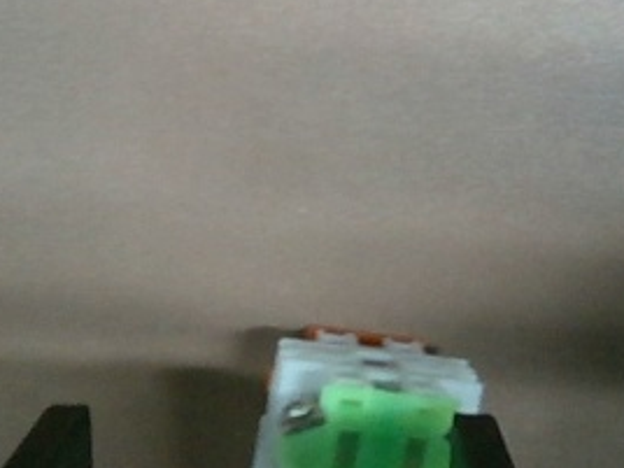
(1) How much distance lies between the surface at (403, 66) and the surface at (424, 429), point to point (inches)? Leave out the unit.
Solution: 2.6
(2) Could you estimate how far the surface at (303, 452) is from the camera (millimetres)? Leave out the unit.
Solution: 155
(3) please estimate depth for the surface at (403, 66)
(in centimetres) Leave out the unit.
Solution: 16.8
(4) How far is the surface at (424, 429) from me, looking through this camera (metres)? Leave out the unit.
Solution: 0.156
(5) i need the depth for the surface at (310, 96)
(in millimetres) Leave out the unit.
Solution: 168
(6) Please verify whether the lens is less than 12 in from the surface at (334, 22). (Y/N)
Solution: Y.
